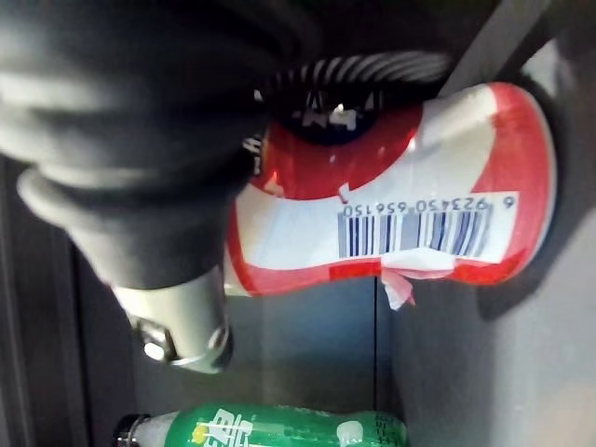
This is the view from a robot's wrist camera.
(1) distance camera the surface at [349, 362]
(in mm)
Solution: 300 millimeters from the camera.
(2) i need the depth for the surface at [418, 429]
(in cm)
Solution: Approximately 17.3 centimeters.
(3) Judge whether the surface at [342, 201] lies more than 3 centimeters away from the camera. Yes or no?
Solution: yes
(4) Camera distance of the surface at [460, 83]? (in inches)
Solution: Estimated at 4.8 inches.
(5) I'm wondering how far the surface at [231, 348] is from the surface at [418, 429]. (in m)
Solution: It comes to 0.157 meters.
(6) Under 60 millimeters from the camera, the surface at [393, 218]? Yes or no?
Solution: no
